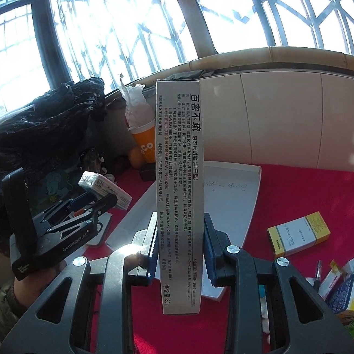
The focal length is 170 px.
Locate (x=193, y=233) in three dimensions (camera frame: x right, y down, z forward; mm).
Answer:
(9, 32, 92)

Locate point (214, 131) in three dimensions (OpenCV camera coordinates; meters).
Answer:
(0.103, -0.127, 0.448)

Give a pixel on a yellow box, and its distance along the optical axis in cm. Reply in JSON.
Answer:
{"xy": [298, 234], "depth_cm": 21.7}

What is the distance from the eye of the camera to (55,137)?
39.9 cm

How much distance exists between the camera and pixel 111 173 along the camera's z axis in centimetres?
56.1

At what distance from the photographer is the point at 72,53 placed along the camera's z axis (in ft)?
2.28

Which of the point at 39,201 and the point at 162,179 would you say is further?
the point at 39,201

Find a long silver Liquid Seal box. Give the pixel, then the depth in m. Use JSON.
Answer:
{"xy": [179, 177], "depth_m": 0.091}

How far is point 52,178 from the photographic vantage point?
0.47 meters

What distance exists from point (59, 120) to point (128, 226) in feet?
1.20

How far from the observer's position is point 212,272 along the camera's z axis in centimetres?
6.7

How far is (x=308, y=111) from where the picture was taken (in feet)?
0.91

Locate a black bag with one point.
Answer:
(32, 141)

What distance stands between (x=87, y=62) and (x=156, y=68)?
511 mm

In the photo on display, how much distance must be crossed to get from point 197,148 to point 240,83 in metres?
0.34

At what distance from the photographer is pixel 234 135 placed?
42.5cm

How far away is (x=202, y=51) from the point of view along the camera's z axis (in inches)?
16.31

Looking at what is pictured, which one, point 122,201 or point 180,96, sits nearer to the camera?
point 180,96

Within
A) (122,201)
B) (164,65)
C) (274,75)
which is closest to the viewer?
(122,201)

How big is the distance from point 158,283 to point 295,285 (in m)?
0.26
